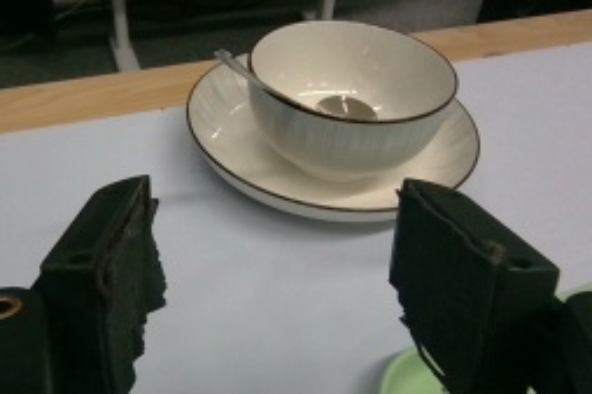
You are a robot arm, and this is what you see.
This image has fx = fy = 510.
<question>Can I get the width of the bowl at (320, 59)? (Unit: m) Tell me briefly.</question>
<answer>0.107m, roughly.</answer>
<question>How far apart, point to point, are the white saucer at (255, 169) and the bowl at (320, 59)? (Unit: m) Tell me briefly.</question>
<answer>0.083m</answer>
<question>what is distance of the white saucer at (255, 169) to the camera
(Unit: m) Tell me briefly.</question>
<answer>Somewhere near 0.314m.</answer>
